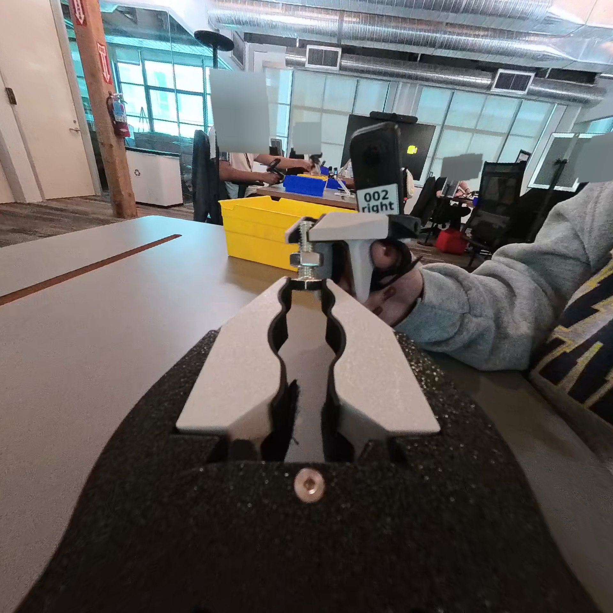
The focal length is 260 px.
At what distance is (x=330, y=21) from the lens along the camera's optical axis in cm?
392.3

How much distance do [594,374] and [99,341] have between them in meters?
0.444

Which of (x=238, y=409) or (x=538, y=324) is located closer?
(x=238, y=409)

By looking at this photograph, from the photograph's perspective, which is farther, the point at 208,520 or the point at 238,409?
the point at 238,409

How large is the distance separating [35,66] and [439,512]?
212.98 inches

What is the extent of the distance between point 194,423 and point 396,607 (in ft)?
0.168

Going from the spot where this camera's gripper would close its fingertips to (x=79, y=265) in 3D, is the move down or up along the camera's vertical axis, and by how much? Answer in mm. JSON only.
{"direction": "up", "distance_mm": 47}

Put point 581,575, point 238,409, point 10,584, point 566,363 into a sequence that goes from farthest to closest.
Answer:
point 566,363 > point 581,575 > point 10,584 > point 238,409

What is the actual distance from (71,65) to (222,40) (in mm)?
2501

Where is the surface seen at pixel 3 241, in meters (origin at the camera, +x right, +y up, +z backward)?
(-2.454, 0.527, -2.086)

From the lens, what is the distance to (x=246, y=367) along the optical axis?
8.0 centimetres

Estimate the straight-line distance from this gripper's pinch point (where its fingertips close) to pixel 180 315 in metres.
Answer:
0.216

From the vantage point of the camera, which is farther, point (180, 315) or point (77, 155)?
point (77, 155)

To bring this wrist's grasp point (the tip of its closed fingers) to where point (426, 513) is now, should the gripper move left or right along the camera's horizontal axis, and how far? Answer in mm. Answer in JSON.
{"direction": "right", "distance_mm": 21}

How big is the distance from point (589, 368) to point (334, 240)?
0.255 meters

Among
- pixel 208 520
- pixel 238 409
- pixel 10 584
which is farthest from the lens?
pixel 10 584

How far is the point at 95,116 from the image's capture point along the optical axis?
2.702 meters

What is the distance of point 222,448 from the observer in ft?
0.203

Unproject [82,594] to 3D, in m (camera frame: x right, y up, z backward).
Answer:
(-0.033, -0.042, -0.038)

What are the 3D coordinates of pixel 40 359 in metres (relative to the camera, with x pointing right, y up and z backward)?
(-0.227, -0.045, -0.220)

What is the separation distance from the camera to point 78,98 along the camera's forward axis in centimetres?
364.7

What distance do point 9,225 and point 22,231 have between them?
9.64 inches

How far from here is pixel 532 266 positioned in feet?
0.993

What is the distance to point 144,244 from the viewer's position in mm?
512

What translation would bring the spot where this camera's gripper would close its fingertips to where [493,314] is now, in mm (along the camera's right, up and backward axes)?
(197, -23, -120)

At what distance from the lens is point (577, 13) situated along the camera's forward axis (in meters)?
3.093

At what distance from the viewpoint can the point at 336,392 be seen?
2.85 inches
